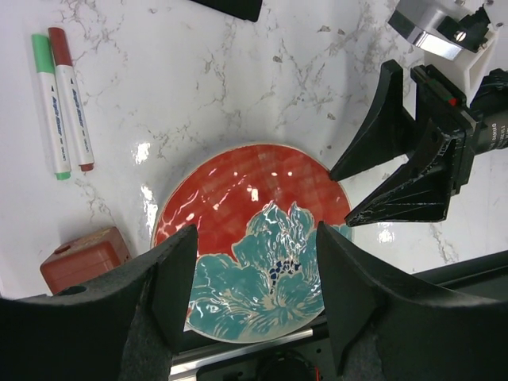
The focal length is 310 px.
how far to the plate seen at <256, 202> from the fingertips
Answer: roughly 18.2 centimeters
